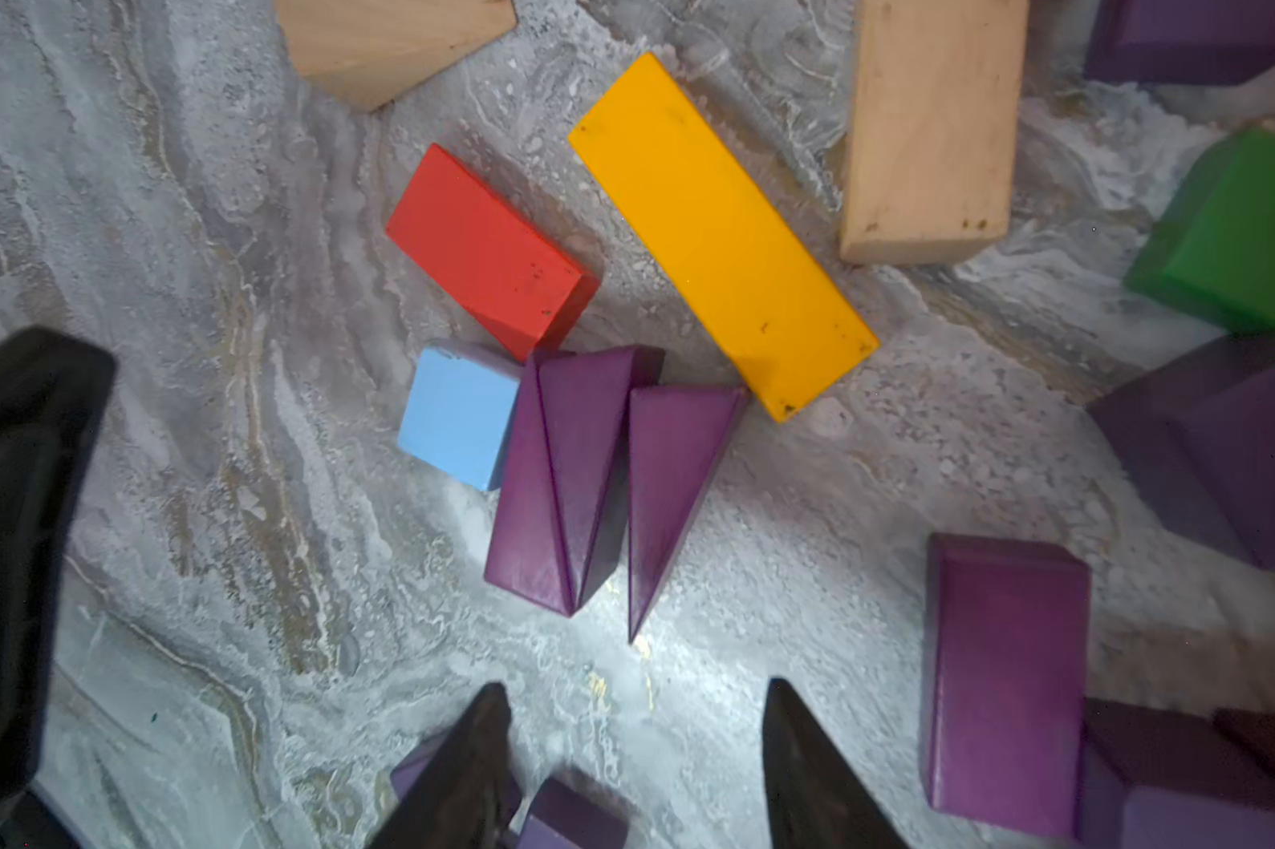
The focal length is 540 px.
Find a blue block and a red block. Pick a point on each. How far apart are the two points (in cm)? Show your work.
Blue block: pixel (458, 412), depth ≈ 14.2 cm
Red block: pixel (468, 239), depth ≈ 15.4 cm
Gap across the image ≈ 4.6 cm
Depth gap = 15.4 - 14.2 = 1.2 cm
Straight-line distance = √(gap across the image² + depth gap²) = √(4.6² + 1.2²) = 4.8 cm
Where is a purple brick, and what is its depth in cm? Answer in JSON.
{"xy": [1009, 592], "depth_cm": 12.0}
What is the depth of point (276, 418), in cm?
19.9
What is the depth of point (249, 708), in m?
0.212
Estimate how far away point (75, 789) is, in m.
0.247
